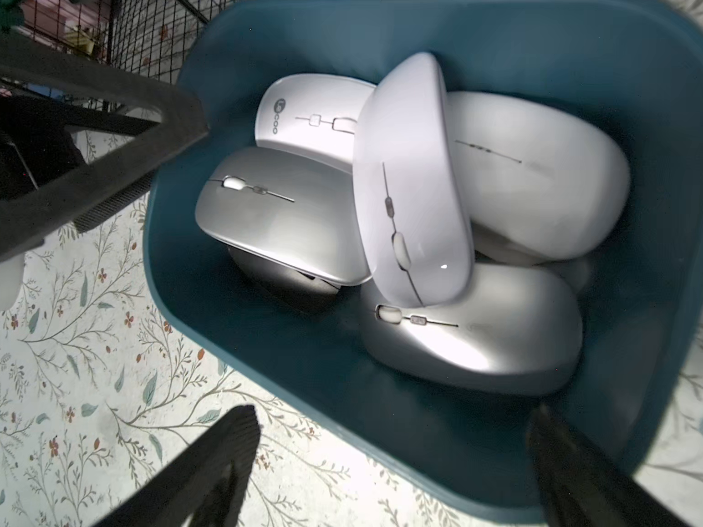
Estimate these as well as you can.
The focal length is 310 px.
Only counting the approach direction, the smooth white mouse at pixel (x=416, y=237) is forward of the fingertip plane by 5 cm.
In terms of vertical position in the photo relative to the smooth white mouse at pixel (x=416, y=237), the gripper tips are further down.
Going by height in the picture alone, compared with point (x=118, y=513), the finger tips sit higher.
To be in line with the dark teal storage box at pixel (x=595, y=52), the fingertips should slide 7 cm right.
